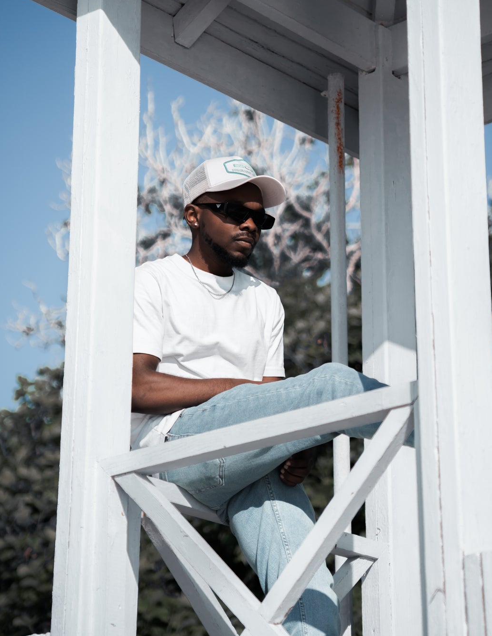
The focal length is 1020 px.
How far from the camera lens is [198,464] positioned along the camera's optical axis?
2788 mm

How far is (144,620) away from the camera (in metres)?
6.88

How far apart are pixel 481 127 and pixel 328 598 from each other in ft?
4.33

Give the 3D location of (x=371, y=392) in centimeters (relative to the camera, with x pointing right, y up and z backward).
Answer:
(26, -15, -212)

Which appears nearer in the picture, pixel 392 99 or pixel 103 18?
pixel 103 18

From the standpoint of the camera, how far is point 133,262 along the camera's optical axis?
284 centimetres

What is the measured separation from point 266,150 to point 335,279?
24.4ft

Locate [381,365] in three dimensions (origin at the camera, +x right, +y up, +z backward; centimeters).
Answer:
(48, -17, -363)

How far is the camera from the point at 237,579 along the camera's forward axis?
241 centimetres

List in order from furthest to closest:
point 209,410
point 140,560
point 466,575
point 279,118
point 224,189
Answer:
1. point 140,560
2. point 279,118
3. point 224,189
4. point 209,410
5. point 466,575

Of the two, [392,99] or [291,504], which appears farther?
[392,99]

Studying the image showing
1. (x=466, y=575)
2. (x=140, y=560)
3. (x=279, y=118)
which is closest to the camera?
(x=466, y=575)

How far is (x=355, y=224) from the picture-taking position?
1037 centimetres

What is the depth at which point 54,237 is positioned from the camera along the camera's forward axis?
11.1m

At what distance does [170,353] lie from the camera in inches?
120

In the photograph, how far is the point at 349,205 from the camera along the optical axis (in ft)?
34.5

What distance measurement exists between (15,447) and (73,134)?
17.0 feet

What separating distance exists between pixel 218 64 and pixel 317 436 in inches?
70.2

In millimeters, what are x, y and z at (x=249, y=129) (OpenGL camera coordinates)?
(40, 2103, -11384)

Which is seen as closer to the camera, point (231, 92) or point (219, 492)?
point (219, 492)

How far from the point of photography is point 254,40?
3877mm

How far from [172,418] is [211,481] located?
9.0 inches

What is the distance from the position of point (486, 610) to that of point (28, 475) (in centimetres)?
589
